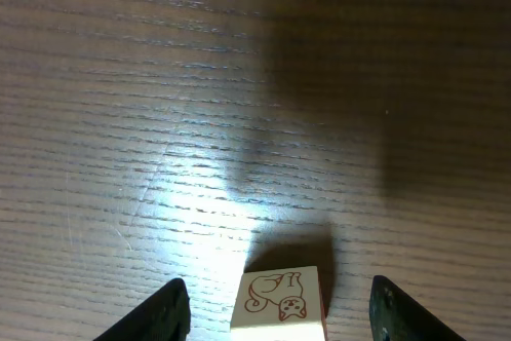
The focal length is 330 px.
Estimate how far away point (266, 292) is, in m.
0.117
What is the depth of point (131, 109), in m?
0.111
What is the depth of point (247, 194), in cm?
12.1
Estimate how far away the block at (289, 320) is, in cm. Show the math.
Physical span ≈ 2.9 cm
Edges: (231, 326), (323, 317)
Span in pixels = √((323 − 231)² + (326 − 317)²) = 92 px
Depth = focal length × physical span ÷ span in pixels = 330 × 2.9 ÷ 92 = 10.4 cm
